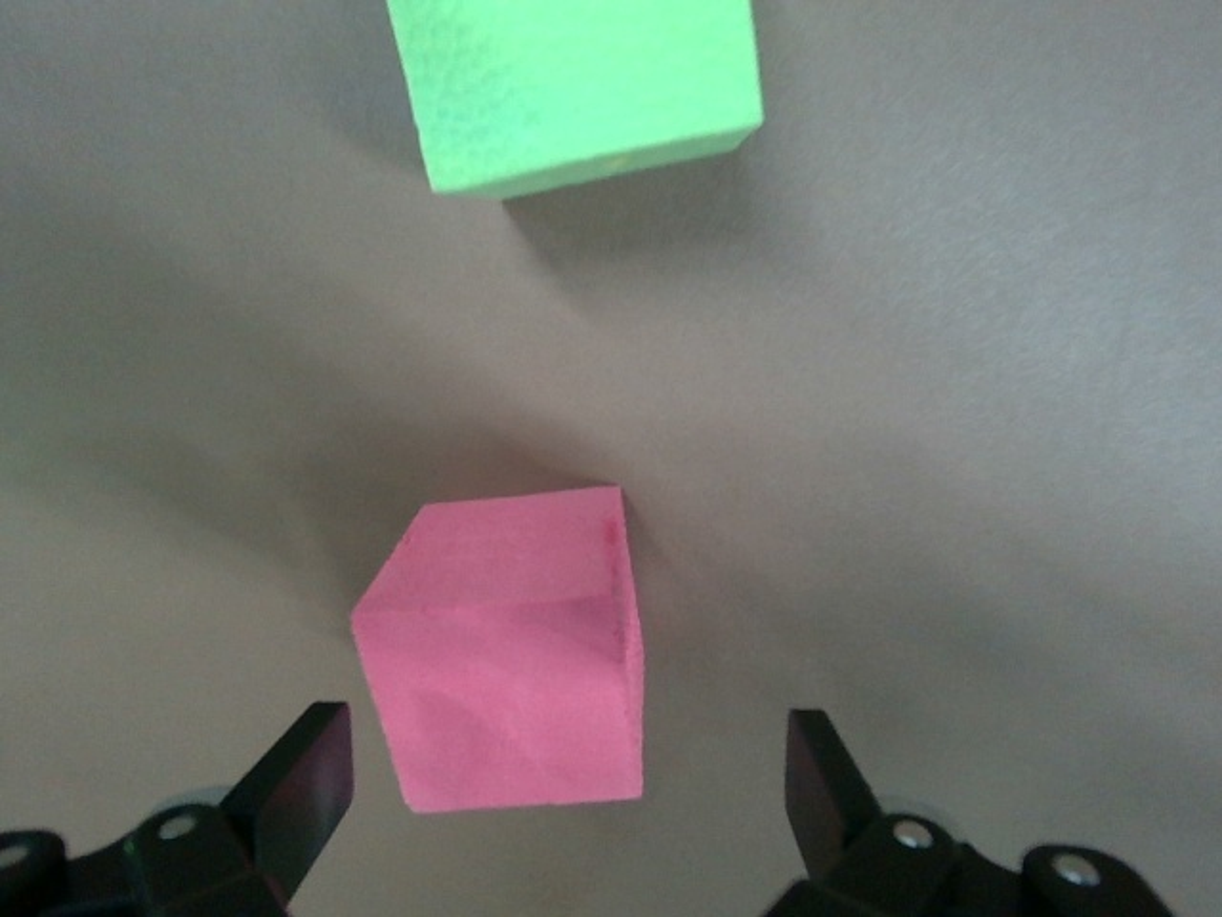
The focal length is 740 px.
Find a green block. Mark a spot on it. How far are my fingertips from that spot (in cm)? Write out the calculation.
Where the fingertips would meet: at (570, 746), depth: about 16.4 cm
Green block: at (575, 86), depth: about 12.3 cm
Forward = object depth - fingertip depth = 12.3 - 16.4 = -4.1 cm
Right of the fingertips: about 0.3 cm
Down from the fingertips: about -12.6 cm
Straight-line distance = sqrt(forward^2 + right^2 + down^2) = sqrt((-4.1)^2 + 0.3^2 + (-12.6)^2) = 13.3 cm
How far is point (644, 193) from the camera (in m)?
0.18
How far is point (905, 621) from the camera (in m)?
0.23
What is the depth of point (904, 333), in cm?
19.5
